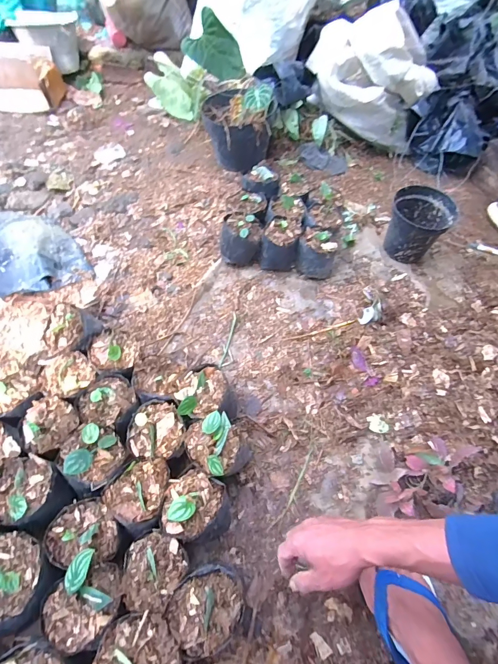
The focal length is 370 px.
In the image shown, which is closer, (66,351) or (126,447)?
(126,447)

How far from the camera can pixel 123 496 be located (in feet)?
1.773

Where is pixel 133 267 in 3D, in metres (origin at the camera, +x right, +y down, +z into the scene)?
(-0.291, -0.162, 0.929)

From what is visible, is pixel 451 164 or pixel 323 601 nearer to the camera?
pixel 323 601

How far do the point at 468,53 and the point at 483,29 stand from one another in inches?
6.30

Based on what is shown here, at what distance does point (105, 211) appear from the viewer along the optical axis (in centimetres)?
102.9

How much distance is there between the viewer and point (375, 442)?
0.686m

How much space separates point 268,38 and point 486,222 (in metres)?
0.929

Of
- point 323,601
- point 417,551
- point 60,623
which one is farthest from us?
point 323,601

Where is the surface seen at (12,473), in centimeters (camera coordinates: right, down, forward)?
(-35.1, 21.1, 54.9)

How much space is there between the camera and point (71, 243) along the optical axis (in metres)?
0.939

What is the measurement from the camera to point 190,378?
64.7cm

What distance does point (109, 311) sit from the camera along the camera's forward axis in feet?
2.799

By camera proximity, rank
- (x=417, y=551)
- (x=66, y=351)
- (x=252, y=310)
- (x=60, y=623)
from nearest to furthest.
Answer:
1. (x=417, y=551)
2. (x=60, y=623)
3. (x=66, y=351)
4. (x=252, y=310)

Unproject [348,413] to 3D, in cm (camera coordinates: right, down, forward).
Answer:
(19.5, 16.0, 72.1)

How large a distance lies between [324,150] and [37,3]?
135.9 cm

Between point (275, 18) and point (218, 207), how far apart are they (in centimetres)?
69.3

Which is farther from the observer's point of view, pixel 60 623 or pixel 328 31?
pixel 328 31

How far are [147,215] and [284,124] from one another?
54.3cm

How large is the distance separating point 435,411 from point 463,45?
1.298 meters

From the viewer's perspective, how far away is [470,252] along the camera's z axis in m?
1.004

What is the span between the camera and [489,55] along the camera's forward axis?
125.0cm

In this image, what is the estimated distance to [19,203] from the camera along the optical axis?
3.311ft
